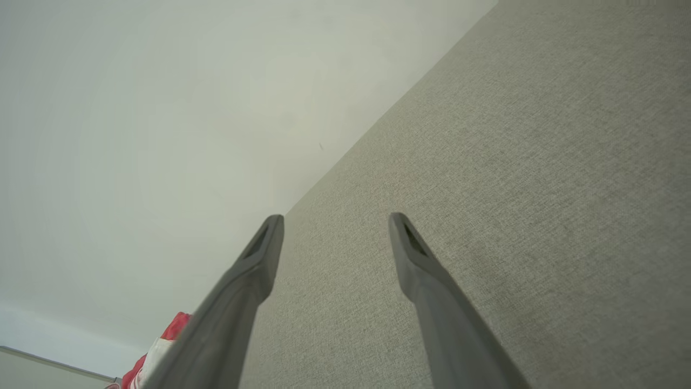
From where this photo was taken, how far away is the spot at pixel (338, 301) (cm)? Just the number.
Answer: 24.5
How far away from the viewer does the spot at pixel (305, 50) sit (cm)? Just the number.
Answer: 52.0
Length of the straight line joining the spot at pixel (340, 100) and the spot at pixel (338, 301) (cm)? Just the number.
Answer: 46.9
How far from the camera would you say the spot at pixel (384, 106) is (cm)? Just the number.
Answer: 58.7
